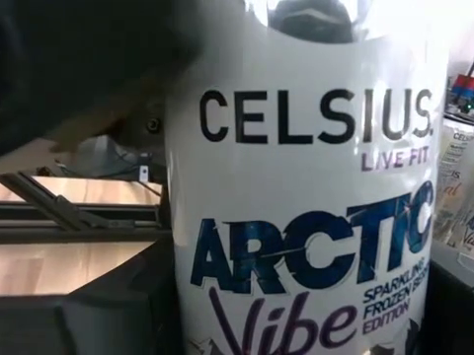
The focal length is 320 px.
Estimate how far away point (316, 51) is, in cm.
5.2
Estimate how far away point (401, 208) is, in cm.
6.0
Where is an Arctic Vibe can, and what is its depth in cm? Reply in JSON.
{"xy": [302, 128], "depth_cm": 5.3}
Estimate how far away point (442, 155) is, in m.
0.297
